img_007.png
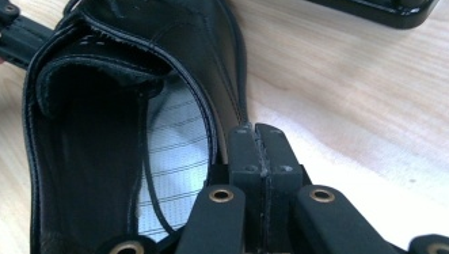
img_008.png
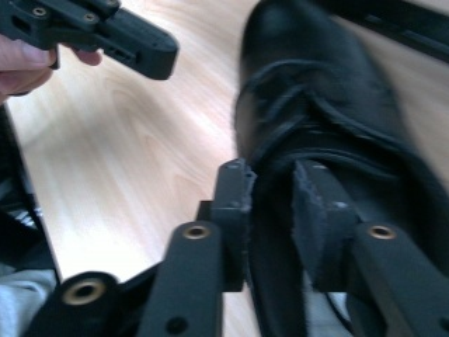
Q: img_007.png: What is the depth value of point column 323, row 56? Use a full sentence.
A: The estimated depth of point column 323, row 56 from the camera is 193 millimeters.
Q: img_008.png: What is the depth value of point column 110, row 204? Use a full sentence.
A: The image puts point column 110, row 204 at a depth of 274 millimeters.
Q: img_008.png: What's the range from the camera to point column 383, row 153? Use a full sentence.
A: Point column 383, row 153 lies at roughly 126 millimeters from the camera.
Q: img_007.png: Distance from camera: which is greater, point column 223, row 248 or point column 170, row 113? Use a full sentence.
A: Between point column 223, row 248 and point column 170, row 113, the one lying at greater depth is point column 170, row 113.
